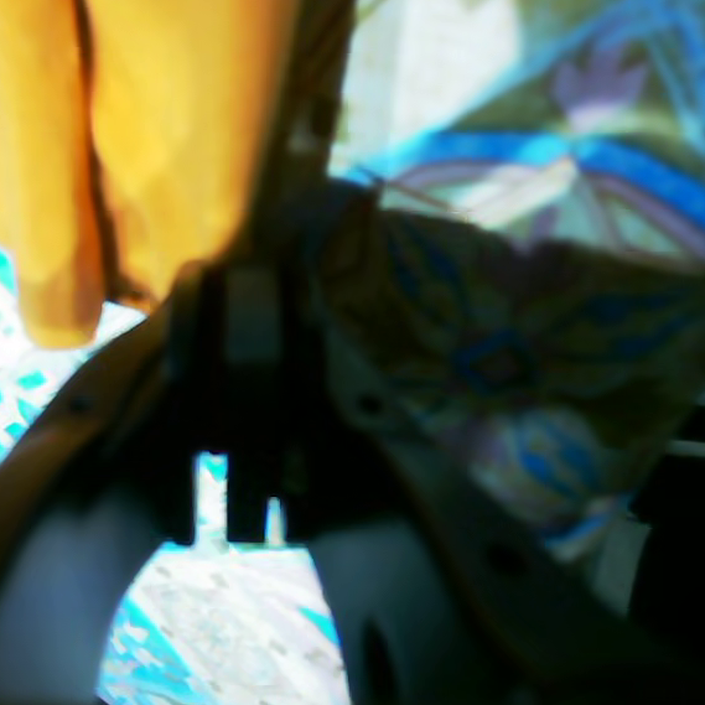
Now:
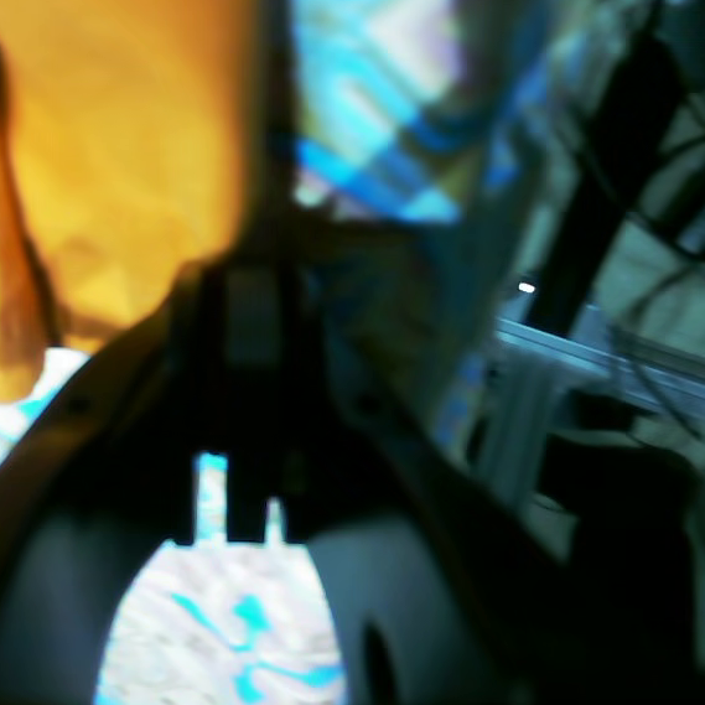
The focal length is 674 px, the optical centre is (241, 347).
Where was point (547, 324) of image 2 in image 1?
hidden
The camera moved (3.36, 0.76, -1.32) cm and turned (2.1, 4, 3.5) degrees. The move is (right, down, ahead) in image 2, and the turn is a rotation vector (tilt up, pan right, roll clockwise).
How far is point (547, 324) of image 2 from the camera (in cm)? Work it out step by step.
Same point in image 1: hidden, so can't triangulate
Estimated depth ≈ 84.4 cm
